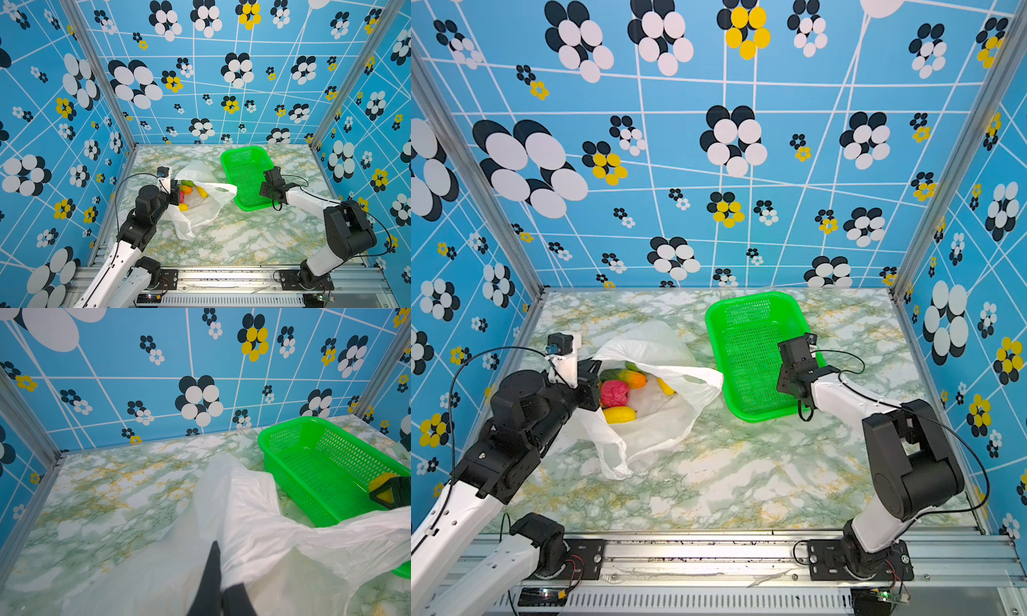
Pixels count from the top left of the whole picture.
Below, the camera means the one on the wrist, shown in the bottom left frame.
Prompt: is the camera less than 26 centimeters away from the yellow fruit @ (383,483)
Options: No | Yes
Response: No

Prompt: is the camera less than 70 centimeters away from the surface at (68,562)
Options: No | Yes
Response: Yes

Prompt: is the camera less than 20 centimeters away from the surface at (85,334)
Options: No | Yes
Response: No

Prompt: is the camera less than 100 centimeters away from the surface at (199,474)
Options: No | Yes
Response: Yes

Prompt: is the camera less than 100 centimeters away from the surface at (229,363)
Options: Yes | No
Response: Yes

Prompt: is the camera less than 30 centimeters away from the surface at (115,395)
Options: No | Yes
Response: No

